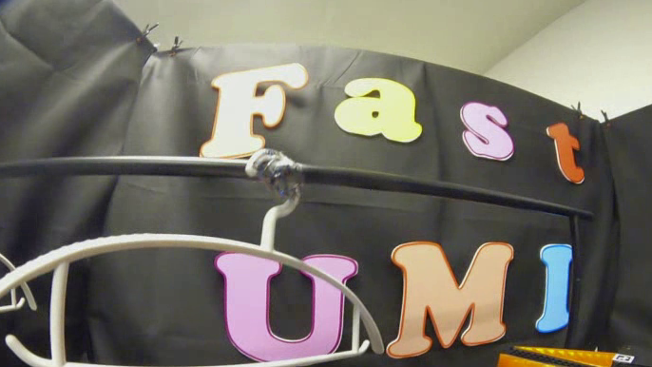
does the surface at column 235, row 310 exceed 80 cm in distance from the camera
nope
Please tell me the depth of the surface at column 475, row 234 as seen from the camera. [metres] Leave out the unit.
0.687
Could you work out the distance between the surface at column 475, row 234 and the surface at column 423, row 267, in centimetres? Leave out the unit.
18.3
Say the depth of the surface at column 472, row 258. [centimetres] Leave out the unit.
65.5
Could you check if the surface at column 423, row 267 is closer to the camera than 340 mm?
nope
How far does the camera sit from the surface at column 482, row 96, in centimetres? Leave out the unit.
93.2
